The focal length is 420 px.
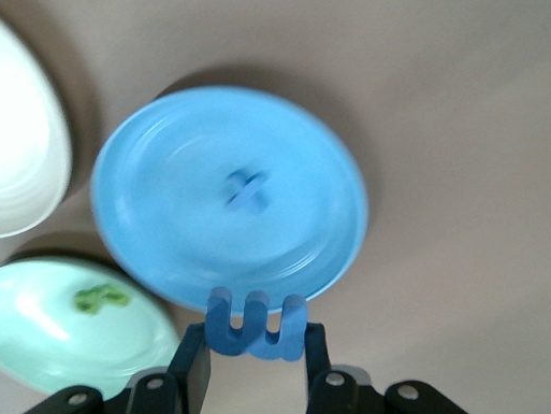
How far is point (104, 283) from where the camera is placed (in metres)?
0.374

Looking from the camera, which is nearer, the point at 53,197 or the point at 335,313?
the point at 53,197

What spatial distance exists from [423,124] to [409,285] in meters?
0.150

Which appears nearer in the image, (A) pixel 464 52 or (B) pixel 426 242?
(A) pixel 464 52

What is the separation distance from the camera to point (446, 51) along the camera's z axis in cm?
24.9

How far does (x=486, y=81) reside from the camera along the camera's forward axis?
0.257m

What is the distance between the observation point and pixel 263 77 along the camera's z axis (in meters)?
0.268

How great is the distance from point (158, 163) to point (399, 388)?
23.1 cm

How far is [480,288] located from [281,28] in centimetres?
27.1

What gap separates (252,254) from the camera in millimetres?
334

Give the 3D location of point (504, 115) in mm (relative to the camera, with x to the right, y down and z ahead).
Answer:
(152, -61, 270)

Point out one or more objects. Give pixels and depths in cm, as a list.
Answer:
- blue letter (256, 327): 15.1 cm

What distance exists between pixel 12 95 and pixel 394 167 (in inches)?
10.43

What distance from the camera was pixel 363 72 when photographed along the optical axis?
261 mm

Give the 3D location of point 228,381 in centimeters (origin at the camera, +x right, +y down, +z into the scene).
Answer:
(-5.1, 18.9, 45.8)

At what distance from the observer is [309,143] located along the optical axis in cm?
27.6

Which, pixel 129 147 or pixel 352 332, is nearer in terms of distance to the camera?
pixel 129 147

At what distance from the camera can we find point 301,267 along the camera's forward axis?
33.0cm
